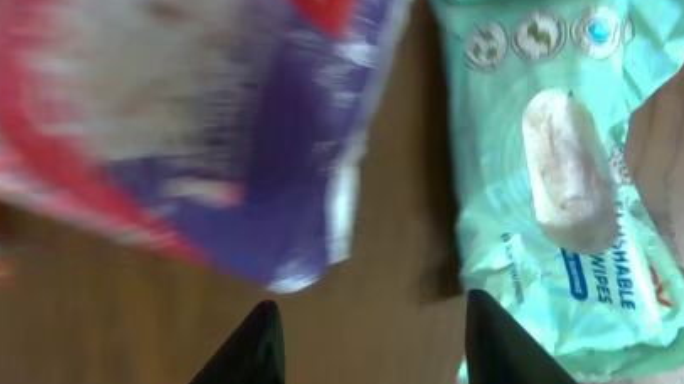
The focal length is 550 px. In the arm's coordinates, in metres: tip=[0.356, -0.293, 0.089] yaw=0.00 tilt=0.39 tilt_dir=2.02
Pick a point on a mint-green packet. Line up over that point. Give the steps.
Mint-green packet: at (573, 31)
Spot straight below the gripper: (410, 225)
Gap right in the picture ≈ 0.044 m
Gap up in the picture ≈ 0.061 m
Picture right, in the arm's axes = (cos(yaw), sin(yaw)) = (cos(0.00), sin(0.00)) = (1.000, 0.000)
Picture up, in the arm's axes = (-sin(yaw), cos(yaw)) = (0.000, 1.000)
Move = gap right * picture right + gap up * picture up = 0.044 * (1.000, 0.000) + 0.061 * (0.000, 1.000) = (0.044, 0.061) m
New position = tip + move = (0.356, -0.293) + (0.044, 0.061) = (0.400, -0.232) m
Distance to move = sqrt(0.044^2 + 0.061^2) = 0.075 m
Lined up already (within 0.02 m)? 0.075 >= 0.02, so no
